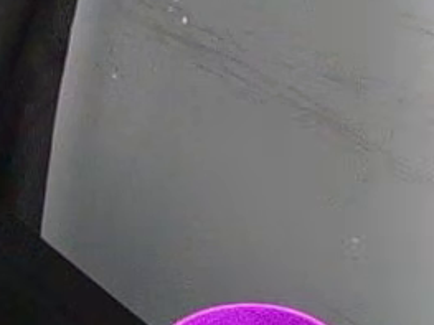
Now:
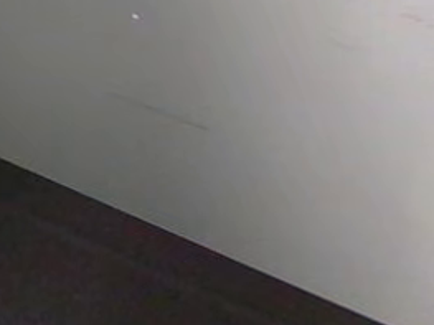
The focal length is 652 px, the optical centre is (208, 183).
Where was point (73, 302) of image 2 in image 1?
out of view
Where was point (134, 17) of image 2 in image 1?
[355, 240]
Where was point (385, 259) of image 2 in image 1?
out of view
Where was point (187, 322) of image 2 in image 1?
out of view
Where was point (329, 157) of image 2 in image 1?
out of view
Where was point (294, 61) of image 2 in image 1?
out of view
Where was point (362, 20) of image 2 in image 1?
out of view
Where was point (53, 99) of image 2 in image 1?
[264, 292]
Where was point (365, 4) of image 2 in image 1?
out of view
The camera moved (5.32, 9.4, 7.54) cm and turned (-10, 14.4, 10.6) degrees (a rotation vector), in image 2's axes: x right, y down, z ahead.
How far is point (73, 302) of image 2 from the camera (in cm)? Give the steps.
Match in image 1: out of view, so can't triangulate
Depth ≈ 32.9 cm
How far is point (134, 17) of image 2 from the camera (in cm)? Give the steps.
Match in image 1: (355, 240)
Lens distortion: small
Corrected for the turn = (355, 240) rotated by (10, -14.4, -10.6) degrees = (187, 114)
Disparity in y = 114 - 17 = 97 px
Pixels from centre = 114 - 183 = -69 px
Depth = (focal length × move down - pixels from centre × move ahead) / disparity = (652 × 9.4 - (-69) × 7.54) / 97 = (6128.8 - (-520.26)) / 97 = 6649.06 / 97 = 68.5 cm
